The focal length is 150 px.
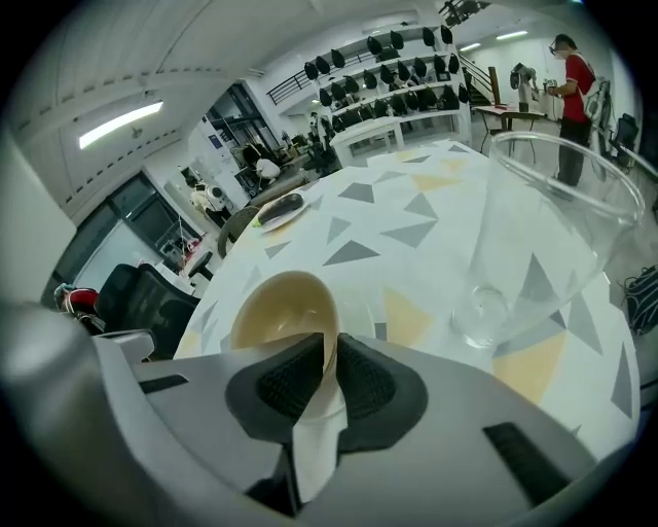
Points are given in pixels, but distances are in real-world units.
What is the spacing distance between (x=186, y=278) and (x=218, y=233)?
1.130m

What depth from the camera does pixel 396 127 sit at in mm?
902

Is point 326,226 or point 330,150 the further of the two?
point 330,150

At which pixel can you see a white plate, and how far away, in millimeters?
(284,220), 377 millimeters

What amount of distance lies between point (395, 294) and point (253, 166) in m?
5.197

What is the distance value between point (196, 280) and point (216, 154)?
3.179 meters

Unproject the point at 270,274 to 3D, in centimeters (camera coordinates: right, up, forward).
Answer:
(-10.7, -2.9, 26.7)

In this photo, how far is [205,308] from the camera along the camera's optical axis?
11.72 inches

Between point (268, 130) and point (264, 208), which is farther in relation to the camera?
point (268, 130)

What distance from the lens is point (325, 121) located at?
1.951 meters

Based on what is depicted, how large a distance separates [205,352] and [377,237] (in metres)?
0.348

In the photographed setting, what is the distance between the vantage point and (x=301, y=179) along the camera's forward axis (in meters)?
2.844

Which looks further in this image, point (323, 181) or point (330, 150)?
point (330, 150)

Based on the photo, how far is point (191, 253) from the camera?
2.547m

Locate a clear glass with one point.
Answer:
(545, 238)

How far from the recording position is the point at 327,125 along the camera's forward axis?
1.980m

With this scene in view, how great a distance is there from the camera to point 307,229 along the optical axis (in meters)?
0.312

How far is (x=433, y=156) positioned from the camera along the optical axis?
0.972 ft

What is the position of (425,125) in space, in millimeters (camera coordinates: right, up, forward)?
(1689, 2380, 2019)

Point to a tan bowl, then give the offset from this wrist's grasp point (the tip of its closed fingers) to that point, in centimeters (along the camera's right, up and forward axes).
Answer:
(277, 308), offset (-5.0, 0.0, 4.9)
